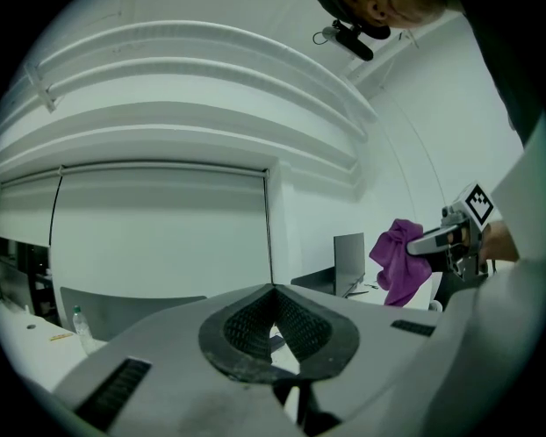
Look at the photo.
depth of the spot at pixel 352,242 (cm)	77.9
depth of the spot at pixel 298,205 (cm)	93.0
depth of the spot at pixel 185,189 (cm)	76.6
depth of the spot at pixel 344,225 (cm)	114.7
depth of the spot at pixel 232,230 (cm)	85.7
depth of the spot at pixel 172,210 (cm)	70.7
